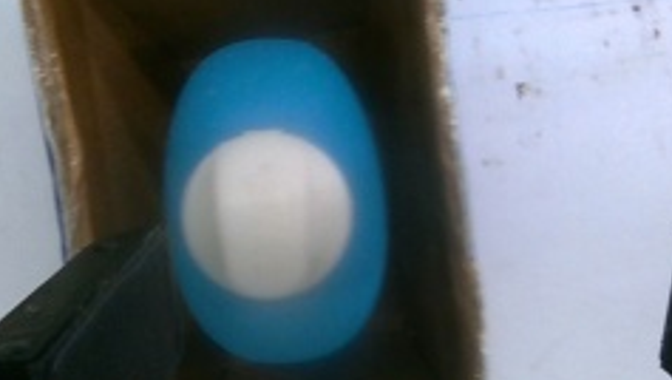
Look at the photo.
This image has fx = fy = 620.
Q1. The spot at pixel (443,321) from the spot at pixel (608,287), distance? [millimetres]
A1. The distance is about 173 millimetres.

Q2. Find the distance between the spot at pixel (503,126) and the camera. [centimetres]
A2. 31.8 centimetres from the camera.

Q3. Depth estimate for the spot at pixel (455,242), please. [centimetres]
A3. It's roughly 15.3 centimetres from the lens.

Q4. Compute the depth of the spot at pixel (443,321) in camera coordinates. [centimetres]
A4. I'd say 18.2 centimetres.

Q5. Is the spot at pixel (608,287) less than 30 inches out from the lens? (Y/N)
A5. Y

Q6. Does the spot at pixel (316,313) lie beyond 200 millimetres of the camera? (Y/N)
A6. N

